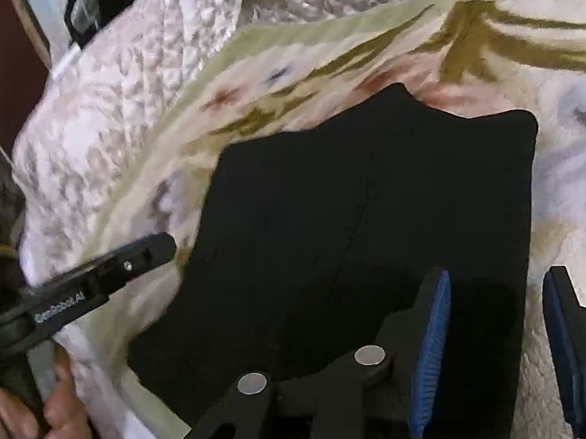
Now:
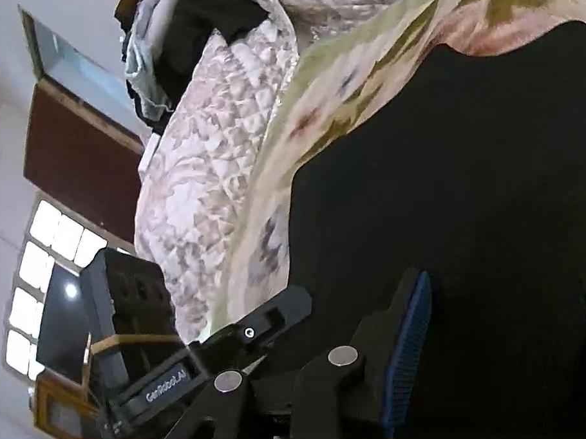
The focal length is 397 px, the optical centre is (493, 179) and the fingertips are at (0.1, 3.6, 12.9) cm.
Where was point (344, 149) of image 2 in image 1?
[289, 145]
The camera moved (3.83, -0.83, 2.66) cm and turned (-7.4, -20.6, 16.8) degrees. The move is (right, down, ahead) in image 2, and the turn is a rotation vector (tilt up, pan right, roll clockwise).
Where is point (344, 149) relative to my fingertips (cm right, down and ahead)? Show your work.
In image 1: (289, 145)
Lens distortion: too large to triangulate
Depth by eye ≈ 22.4 cm
Right of the camera ≈ -8.9 cm
Down from the camera ≈ -1.8 cm
Offset = (right, down, depth) - fingertips = (-8.9, -1.8, 22.4) - (0.1, 3.6, 12.9) = (-9.0, -5.4, 9.5) cm
Is that point where the fingertips would close? no
